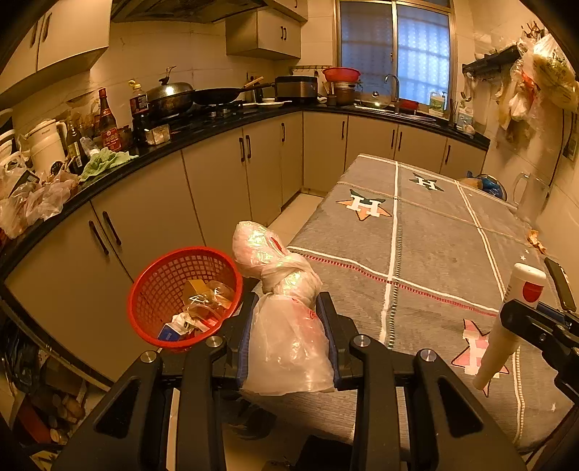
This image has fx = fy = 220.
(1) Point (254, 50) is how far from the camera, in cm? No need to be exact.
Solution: 120 cm
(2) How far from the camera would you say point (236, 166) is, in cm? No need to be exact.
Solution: 105 cm
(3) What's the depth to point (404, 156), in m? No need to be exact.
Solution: 1.36 m
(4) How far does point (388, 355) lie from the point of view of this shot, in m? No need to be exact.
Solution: 0.07 m
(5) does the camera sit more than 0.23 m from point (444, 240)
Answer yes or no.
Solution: yes
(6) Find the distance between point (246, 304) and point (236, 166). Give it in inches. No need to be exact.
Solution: 42 in
